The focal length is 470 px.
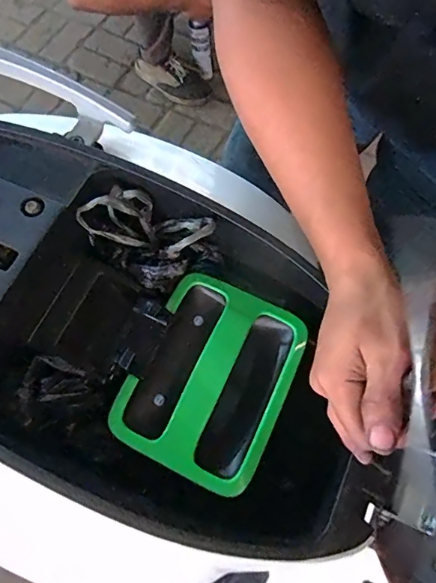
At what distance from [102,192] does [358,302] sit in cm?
26.7

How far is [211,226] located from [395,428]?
23.2cm

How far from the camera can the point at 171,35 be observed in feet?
4.488

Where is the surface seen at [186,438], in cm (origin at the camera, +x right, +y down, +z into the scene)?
(-2.8, 12.8, 42.5)

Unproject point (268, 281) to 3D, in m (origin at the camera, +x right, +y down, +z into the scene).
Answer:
(0.055, -0.011, 0.518)

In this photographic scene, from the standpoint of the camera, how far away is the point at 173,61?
4.685 feet

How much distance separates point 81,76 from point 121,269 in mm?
1339

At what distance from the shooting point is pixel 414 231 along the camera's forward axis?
508mm

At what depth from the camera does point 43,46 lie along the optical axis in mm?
1620

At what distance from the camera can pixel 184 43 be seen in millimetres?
1409

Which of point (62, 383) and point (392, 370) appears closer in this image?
point (392, 370)

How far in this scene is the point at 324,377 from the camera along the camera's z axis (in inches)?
12.29

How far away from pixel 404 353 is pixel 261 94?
20.7 centimetres

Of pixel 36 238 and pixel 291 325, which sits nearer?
pixel 36 238

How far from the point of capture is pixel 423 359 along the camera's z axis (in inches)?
10.89

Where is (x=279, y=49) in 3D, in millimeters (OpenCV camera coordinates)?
(44, -174, 331)

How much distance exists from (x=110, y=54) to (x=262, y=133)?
4.783ft

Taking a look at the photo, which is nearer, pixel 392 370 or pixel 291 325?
pixel 392 370

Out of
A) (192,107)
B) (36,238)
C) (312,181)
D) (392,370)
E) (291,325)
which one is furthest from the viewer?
(192,107)

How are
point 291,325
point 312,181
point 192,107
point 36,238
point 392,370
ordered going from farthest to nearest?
point 192,107 → point 291,325 → point 36,238 → point 312,181 → point 392,370

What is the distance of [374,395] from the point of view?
293 mm

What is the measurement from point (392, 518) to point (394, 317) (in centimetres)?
25.4

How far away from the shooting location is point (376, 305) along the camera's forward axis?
0.309 m
